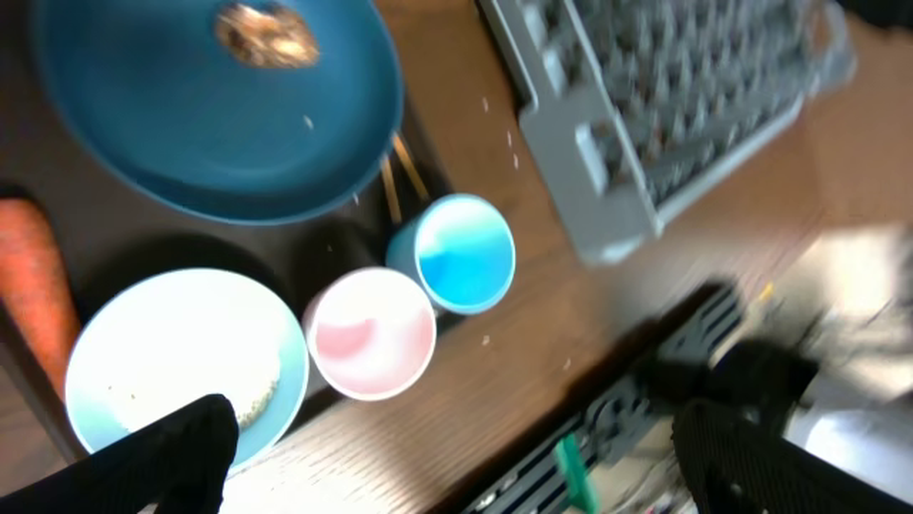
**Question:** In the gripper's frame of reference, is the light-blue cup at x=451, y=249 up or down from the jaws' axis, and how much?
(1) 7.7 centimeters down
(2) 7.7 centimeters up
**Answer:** 1

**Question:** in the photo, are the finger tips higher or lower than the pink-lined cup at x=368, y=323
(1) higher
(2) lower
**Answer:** 2

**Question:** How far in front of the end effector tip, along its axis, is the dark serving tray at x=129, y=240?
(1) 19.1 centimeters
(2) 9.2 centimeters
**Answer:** 1

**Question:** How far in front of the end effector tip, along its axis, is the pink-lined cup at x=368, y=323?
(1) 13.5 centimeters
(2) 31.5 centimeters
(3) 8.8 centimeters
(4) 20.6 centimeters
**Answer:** 4

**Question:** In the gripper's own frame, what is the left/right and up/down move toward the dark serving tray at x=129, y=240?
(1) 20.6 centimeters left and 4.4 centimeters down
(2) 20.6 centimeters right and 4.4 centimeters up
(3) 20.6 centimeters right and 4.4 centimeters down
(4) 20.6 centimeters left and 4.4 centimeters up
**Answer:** 1

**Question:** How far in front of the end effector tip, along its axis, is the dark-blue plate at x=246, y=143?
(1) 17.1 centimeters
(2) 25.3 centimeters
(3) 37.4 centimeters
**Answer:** 2

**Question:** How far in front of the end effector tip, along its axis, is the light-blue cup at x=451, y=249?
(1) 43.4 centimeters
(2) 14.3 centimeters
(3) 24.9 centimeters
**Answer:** 3

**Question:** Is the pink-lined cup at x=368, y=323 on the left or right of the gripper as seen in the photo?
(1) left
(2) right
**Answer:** 1

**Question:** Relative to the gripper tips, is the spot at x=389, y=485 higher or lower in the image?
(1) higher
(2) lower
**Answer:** 2

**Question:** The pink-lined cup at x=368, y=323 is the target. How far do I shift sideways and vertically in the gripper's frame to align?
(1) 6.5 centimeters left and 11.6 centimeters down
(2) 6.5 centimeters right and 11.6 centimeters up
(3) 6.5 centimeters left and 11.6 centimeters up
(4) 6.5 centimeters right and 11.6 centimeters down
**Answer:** 1

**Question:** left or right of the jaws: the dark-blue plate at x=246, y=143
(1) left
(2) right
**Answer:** 1

